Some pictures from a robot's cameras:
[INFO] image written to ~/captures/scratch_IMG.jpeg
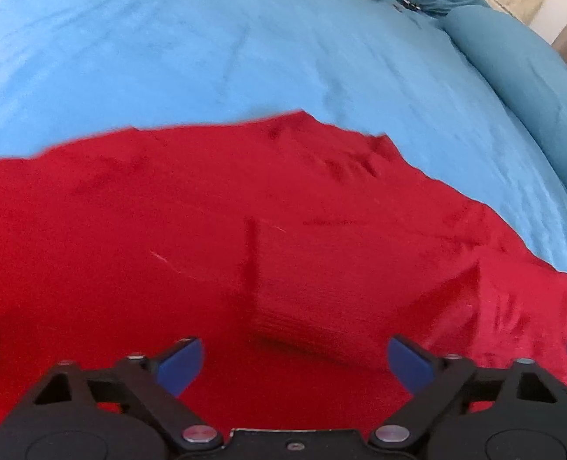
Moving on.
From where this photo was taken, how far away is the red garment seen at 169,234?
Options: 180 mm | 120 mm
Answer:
180 mm
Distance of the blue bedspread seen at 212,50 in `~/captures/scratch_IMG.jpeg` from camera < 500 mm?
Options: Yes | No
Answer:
Yes
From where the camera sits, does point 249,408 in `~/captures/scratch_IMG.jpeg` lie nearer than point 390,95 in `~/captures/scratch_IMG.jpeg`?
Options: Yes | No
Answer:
Yes
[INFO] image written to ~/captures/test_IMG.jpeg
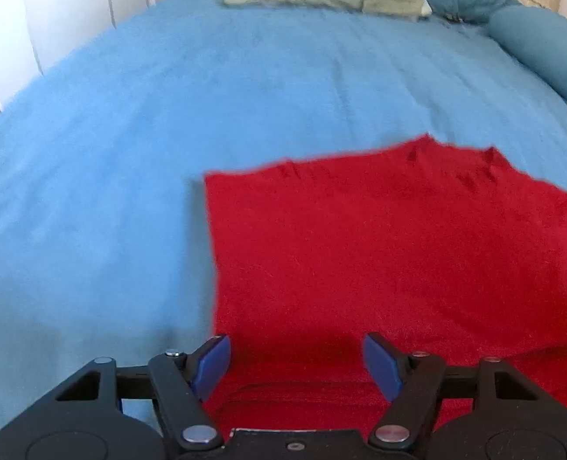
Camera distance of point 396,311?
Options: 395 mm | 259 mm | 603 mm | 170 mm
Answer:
170 mm
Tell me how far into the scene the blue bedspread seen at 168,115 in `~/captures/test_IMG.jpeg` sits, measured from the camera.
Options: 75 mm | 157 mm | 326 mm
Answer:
326 mm
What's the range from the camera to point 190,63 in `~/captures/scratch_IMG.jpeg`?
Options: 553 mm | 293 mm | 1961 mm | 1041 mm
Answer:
293 mm
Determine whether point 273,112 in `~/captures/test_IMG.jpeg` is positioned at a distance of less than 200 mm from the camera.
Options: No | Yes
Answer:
No
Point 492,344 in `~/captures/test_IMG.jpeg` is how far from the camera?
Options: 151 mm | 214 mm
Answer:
151 mm
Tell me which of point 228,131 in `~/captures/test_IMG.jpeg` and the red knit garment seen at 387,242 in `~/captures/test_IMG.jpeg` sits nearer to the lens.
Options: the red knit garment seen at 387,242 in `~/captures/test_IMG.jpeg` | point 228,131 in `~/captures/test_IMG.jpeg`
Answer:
the red knit garment seen at 387,242 in `~/captures/test_IMG.jpeg`
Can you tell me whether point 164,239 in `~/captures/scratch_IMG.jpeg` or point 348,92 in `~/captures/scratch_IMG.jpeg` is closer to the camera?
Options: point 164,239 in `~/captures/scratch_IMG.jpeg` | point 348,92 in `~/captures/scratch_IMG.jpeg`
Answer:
point 164,239 in `~/captures/scratch_IMG.jpeg`
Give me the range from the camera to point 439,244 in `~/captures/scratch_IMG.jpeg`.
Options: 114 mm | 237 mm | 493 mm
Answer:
237 mm
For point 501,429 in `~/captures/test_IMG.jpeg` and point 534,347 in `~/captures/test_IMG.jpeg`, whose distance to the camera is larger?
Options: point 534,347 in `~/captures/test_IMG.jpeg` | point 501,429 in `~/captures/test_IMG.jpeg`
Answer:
point 534,347 in `~/captures/test_IMG.jpeg`
